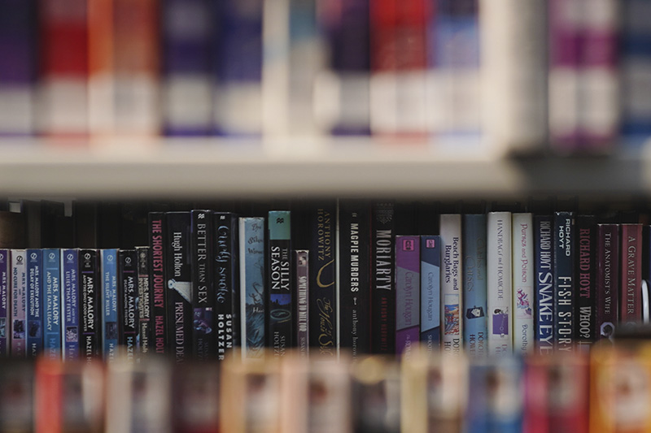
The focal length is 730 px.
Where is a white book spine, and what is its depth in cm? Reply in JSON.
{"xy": [499, 283], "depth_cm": 100.0}
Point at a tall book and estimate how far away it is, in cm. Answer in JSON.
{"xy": [355, 276], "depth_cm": 100.0}
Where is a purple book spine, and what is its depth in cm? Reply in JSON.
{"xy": [407, 293], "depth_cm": 100.2}
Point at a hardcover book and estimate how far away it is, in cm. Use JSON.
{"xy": [475, 285], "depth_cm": 100.6}
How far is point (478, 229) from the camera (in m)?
1.010
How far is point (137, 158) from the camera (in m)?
0.771
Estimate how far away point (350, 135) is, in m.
0.782
